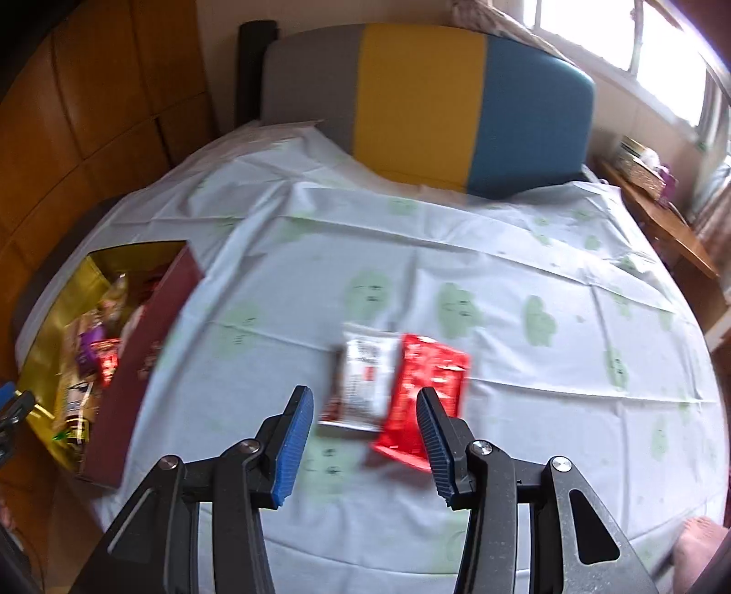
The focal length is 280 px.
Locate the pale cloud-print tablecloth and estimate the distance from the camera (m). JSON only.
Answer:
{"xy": [525, 255], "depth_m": 0.322}

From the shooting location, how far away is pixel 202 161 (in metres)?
0.569

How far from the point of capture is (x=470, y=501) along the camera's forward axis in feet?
0.190

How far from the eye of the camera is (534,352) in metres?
0.244

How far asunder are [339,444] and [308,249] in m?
0.216

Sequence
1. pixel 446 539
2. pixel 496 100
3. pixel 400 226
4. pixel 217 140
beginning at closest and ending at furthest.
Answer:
pixel 446 539, pixel 400 226, pixel 496 100, pixel 217 140

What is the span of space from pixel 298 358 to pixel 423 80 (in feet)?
2.757

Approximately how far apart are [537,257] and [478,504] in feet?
1.192

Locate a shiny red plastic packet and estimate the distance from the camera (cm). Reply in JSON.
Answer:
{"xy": [430, 363], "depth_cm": 22.7}

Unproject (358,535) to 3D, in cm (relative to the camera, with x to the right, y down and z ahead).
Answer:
(-0.3, 15.2, 15.5)

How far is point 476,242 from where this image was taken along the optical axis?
33.1 cm

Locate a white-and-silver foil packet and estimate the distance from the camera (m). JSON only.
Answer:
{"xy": [362, 381], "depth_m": 0.215}

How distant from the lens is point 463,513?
163 mm

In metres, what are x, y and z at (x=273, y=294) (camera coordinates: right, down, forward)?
(-0.093, -0.025, 0.278)

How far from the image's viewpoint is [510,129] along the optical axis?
60.2cm

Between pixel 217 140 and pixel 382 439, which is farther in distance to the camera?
pixel 217 140

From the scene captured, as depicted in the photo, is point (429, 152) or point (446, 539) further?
point (429, 152)

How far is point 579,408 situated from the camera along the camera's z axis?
20.6 centimetres

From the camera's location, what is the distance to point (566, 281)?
30.0 centimetres

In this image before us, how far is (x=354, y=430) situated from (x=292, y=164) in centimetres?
51.5
